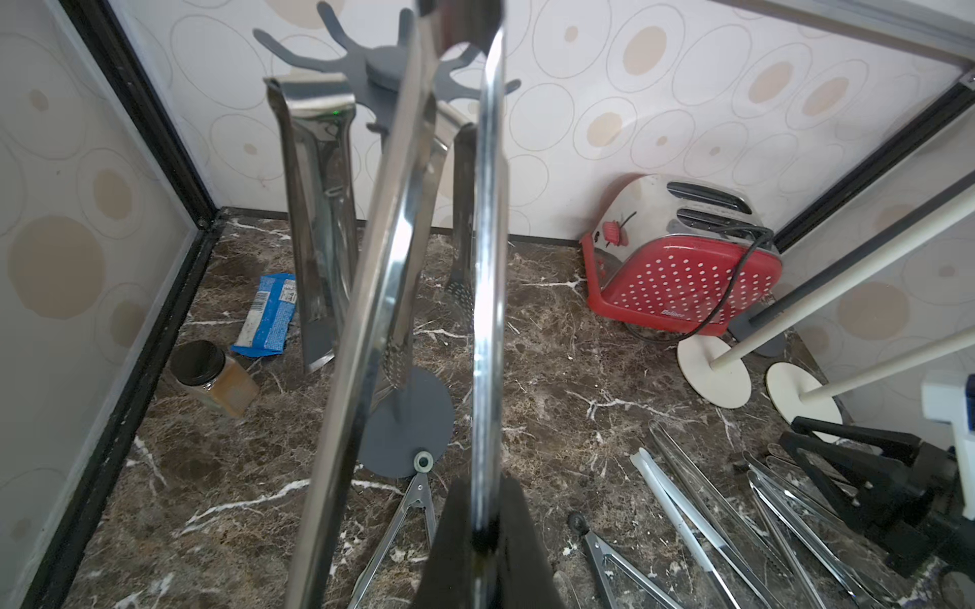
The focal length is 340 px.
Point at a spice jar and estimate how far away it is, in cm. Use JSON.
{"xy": [208, 373], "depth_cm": 34.5}
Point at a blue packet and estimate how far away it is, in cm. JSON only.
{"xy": [262, 337], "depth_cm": 46.2}
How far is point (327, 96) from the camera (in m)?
0.118
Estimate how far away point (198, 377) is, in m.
0.340
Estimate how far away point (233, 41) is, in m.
0.423
